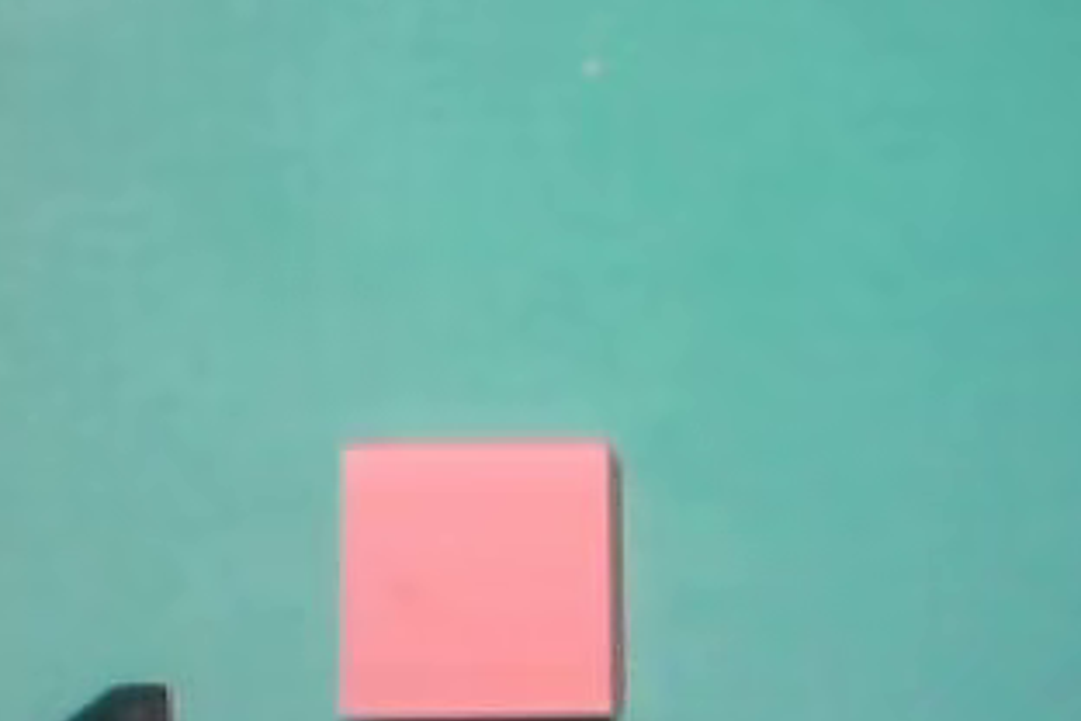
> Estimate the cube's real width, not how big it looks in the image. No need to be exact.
3 centimeters
